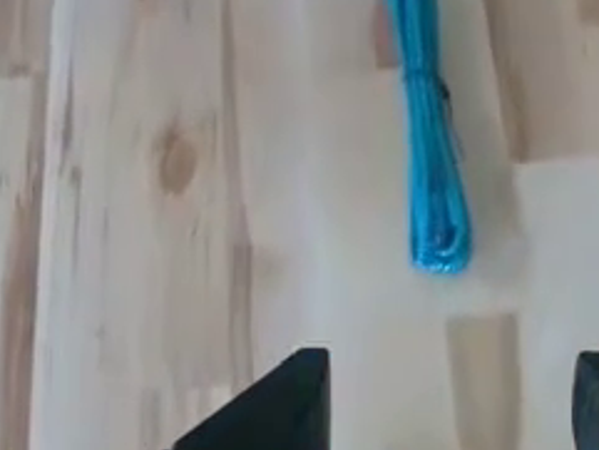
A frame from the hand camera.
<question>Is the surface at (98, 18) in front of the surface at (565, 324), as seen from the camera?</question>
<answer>nope</answer>
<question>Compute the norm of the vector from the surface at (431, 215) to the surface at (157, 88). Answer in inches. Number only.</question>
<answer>6.1</answer>
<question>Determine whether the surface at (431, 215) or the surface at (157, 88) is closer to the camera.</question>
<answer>surface at (431, 215)</answer>
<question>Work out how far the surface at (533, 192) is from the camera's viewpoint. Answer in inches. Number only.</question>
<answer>14.2</answer>
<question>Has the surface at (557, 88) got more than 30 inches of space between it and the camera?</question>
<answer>nope</answer>
